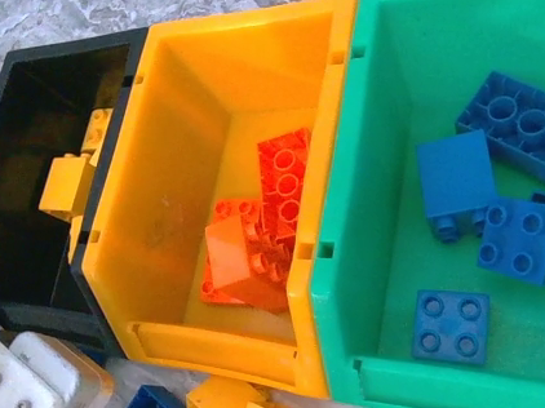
What does the orange-yellow bin measure lengthwise?
[A] 0.180 metres [B] 0.092 metres

A

Tell me the distance from the viewpoint to the yellow brick at <65, 196>.
[A] 0.545 metres [B] 0.334 metres

B

Please tell me the depth of the orange-yellow bin as seen from the camera.
[A] 0.298 metres [B] 0.163 metres

A

